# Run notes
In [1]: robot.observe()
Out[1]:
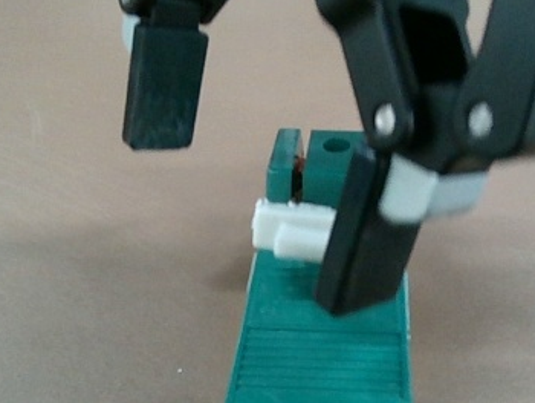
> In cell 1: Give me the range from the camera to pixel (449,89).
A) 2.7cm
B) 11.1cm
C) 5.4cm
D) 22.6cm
B) 11.1cm
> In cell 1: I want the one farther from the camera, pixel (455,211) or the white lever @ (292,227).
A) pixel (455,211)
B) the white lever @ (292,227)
B) the white lever @ (292,227)
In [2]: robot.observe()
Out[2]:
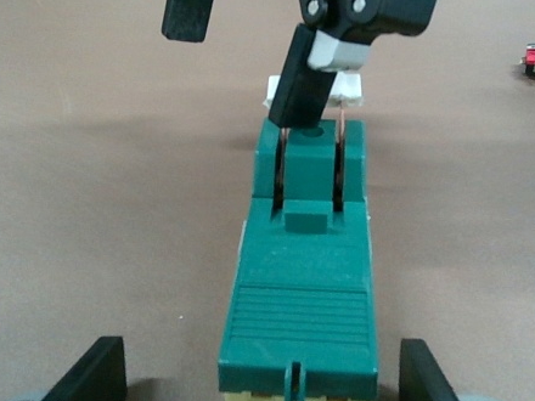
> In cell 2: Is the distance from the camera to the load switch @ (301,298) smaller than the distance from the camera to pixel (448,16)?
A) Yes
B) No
A) Yes
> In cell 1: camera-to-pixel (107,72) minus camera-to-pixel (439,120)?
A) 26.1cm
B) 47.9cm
A) 26.1cm
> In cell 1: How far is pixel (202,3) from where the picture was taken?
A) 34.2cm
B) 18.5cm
B) 18.5cm
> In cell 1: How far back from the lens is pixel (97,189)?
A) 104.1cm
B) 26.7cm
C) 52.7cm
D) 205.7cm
B) 26.7cm
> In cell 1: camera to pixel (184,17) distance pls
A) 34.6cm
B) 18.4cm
B) 18.4cm
